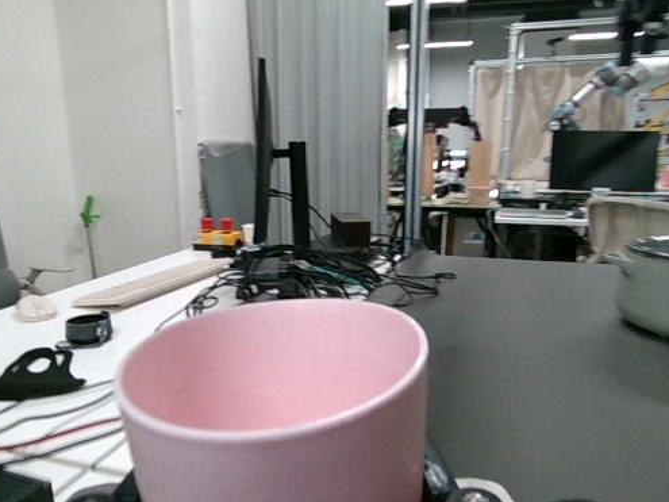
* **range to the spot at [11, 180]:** 2.274 m
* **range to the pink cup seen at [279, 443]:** 0.081 m
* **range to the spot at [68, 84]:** 2.529 m
